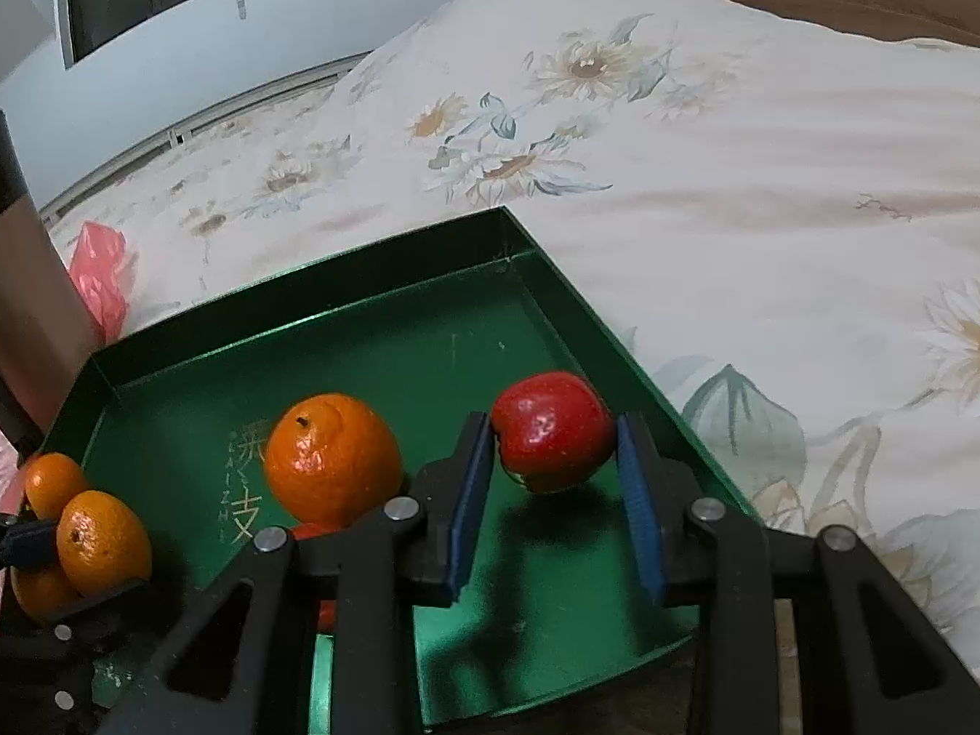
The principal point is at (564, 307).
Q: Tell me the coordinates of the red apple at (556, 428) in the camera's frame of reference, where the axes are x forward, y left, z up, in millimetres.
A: 106, -1, -30
